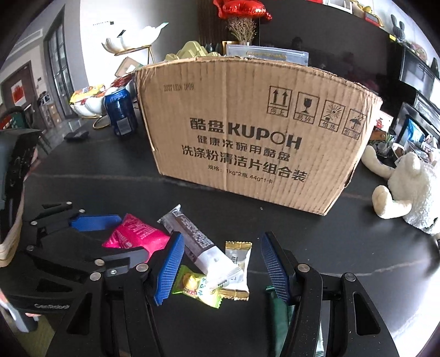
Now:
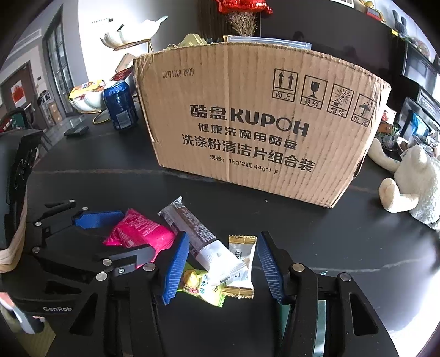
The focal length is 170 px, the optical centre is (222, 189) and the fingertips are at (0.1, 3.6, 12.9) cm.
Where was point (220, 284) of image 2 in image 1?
[218, 286]
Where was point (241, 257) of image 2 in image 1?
[236, 261]
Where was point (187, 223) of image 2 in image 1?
[186, 230]
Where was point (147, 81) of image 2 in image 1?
[149, 94]
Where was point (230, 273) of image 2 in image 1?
[226, 277]
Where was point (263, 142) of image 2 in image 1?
[259, 154]
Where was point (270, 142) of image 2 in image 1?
[264, 154]
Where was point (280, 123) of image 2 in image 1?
[275, 137]
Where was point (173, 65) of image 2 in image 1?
[174, 79]
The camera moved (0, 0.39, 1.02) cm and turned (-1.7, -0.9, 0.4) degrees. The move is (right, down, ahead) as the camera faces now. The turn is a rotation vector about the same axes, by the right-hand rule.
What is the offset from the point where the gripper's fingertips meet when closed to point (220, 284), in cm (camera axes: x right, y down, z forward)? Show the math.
In image 1: (218, 286)
Lens distortion: too large to triangulate
Depth by eye ≈ 11.8 cm
Right of the camera ≈ -0.1 cm
Down from the camera ≈ 7.4 cm
From the fingertips = (right, down, depth) − fingertips = (-0.1, 7.4, 11.8) − (0.1, 3.6, 12.9) = (-0.2, 3.8, -1.1) cm
Between the fingers? no
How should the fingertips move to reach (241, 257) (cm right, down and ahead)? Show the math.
In image 1: (236, 261)
Lens distortion: small
Corrected for the turn = (236, 261) rotated by (1.7, 0.9, -0.4) degrees = (239, 255)
Parallax in x = 239 − 241 = -2 px, too small to triangulate
Depth by eye ≈ 13.8 cm
Right of the camera ≈ 1.6 cm
Down from the camera ≈ 5.9 cm
From the fingertips = (right, down, depth) − fingertips = (1.6, 5.9, 13.8) − (0.1, 3.6, 12.9) = (1.5, 2.3, 0.9) cm
Between the fingers? no
